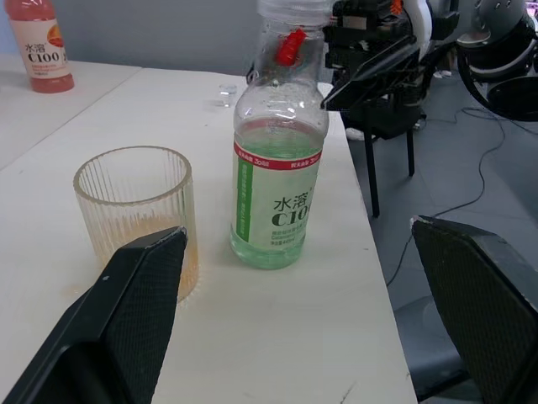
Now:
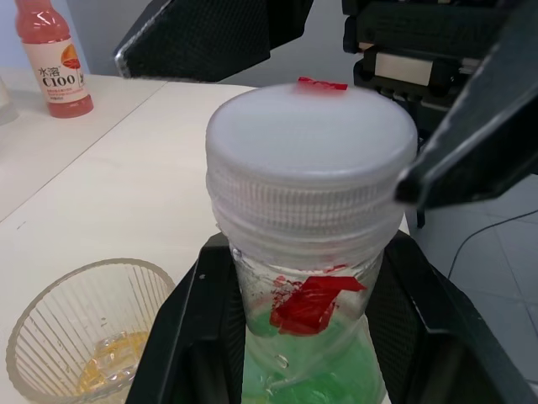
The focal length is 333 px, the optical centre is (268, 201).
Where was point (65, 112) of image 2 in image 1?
[48, 88]
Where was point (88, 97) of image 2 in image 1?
[70, 75]
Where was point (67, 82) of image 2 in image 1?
[52, 59]
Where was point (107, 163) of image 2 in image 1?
[97, 126]
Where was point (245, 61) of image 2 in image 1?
out of view
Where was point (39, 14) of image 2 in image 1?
out of view
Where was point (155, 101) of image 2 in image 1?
[133, 82]
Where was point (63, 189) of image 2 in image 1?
[60, 144]
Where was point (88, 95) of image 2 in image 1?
[70, 74]
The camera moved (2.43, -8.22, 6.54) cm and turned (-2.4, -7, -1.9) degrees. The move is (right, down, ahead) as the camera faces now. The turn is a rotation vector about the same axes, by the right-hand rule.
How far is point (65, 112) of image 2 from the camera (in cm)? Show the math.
Match in image 1: (48, 88)
Lens distortion: small
Corrected for the turn = (48, 88) rotated by (2.4, 7, 1.9) degrees = (103, 74)
Disparity in x = 103 - 65 = 38 px
Pixels from centre = 103 - 268 = -165 px
Depth = (focal length * move right - pixels from centre * move ahead) / disparity = (333 * 2.43 - (-165) * 6.54) / 38 = (809.19 - (-1079.1)) / 38 = 1888.29 / 38 = 49.7 cm
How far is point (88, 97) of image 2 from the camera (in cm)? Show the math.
Match in image 1: (70, 75)
Lens distortion: small
Corrected for the turn = (70, 75) rotated by (2.4, 7, 1.9) degrees = (123, 61)
Disparity in y = 61 - 97 = -36 px
Pixels from centre = 61 - 201 = -140 px
Depth = (focal length * move down - pixels from centre * move ahead) / disparity = (333 * (-8.22) - (-140) * 6.54) / (-36) = (-2737.26 - (-915.6)) / (-36) = -1821.66 / (-36) = 50.6 cm
